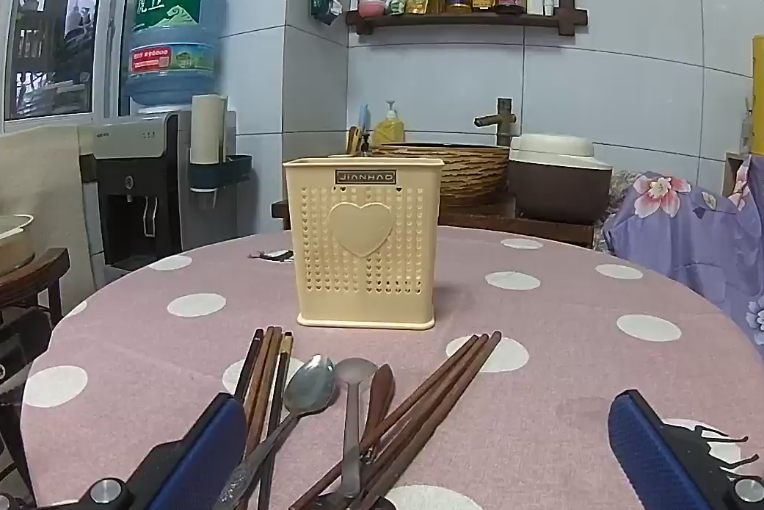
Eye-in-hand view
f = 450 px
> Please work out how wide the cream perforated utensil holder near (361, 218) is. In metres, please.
Around 0.13 m
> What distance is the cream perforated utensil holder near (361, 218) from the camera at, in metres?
Around 0.39 m
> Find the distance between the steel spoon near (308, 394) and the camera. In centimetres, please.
Around 30 cm
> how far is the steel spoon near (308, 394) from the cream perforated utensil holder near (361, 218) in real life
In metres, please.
Around 0.16 m
